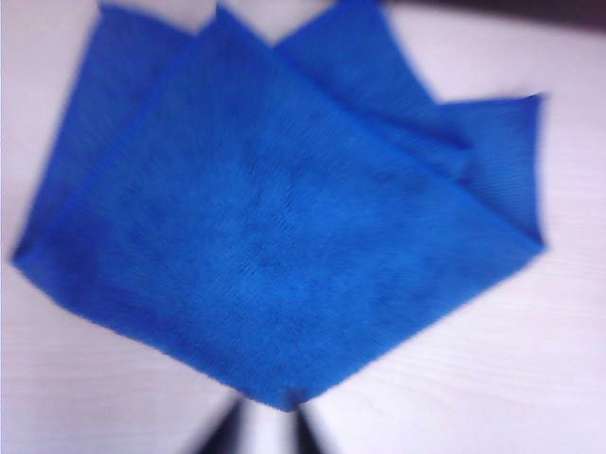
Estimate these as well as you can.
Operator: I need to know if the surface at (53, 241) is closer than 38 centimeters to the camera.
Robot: Yes.
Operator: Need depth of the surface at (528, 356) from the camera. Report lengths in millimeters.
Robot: 253 millimeters.
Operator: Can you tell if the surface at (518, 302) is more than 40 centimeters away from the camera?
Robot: No.
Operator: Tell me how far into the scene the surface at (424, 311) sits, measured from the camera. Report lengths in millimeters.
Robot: 237 millimeters.
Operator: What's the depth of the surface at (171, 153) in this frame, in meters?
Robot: 0.209 meters.
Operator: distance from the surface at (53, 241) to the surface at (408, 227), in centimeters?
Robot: 17.6 centimeters.
